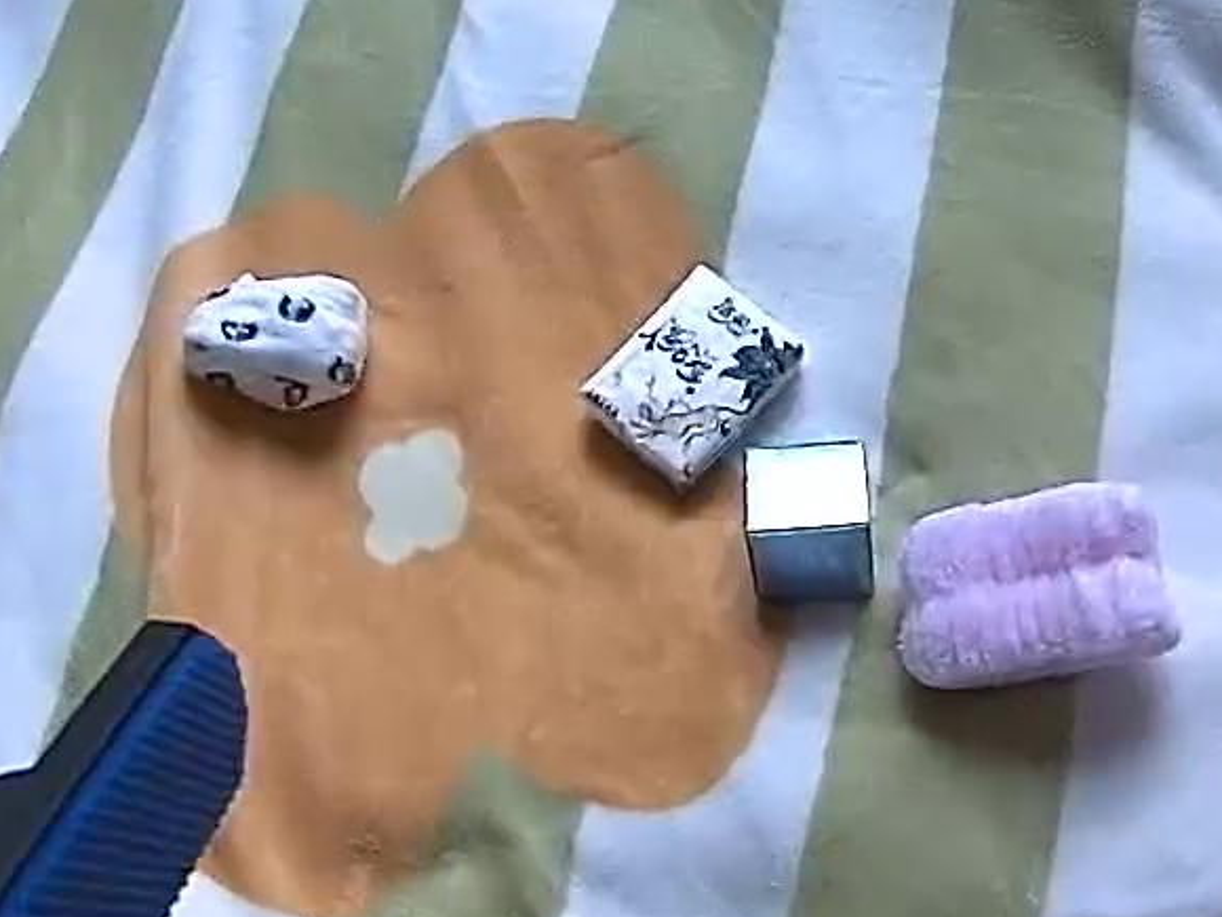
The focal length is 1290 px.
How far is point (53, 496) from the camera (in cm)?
42.7
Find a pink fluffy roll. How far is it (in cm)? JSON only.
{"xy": [1037, 612], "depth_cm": 34.9}
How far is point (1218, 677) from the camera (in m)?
0.367
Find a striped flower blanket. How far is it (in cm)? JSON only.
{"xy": [984, 17], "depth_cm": 49.2}
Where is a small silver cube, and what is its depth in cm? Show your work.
Position in the image: (810, 517)
Endpoints: (804, 444), (812, 607)
Span in the image = √((812 - 804)² + (607 - 444)²) = 163 px
Real span ≈ 5.1 cm
Depth = focal length × real span / span in the image = 1290 × 5.1 / 163 = 40.4 cm
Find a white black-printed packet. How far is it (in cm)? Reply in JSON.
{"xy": [694, 401], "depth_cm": 42.3}
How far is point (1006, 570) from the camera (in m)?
0.356
